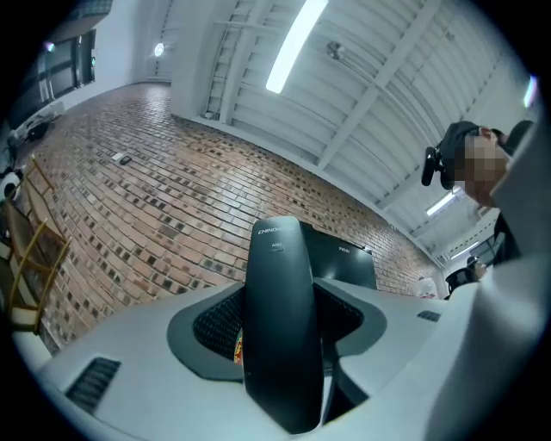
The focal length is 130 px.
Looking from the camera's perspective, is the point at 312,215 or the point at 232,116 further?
the point at 232,116

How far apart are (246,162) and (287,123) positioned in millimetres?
979

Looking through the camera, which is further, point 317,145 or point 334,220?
point 317,145

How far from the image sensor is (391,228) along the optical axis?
72.29 inches

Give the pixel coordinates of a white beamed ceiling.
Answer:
[386,77]

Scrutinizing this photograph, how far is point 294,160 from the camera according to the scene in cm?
159.5

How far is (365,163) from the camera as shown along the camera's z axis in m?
1.704

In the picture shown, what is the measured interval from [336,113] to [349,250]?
1.807m

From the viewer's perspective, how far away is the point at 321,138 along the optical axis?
1.645 meters

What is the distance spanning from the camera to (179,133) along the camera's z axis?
1055 millimetres

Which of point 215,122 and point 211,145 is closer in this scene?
point 211,145

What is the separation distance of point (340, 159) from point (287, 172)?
1.034m

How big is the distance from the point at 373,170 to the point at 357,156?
0.393 m

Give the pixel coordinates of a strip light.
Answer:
(298,42)

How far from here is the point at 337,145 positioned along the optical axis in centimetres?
152.7

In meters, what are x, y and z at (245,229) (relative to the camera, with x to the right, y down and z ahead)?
(-0.197, 0.069, 0.807)

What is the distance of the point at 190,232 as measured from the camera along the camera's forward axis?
652 mm

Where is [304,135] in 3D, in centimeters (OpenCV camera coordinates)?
(39.5, -120.1, 166.8)

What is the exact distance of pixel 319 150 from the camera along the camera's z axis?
179.2cm
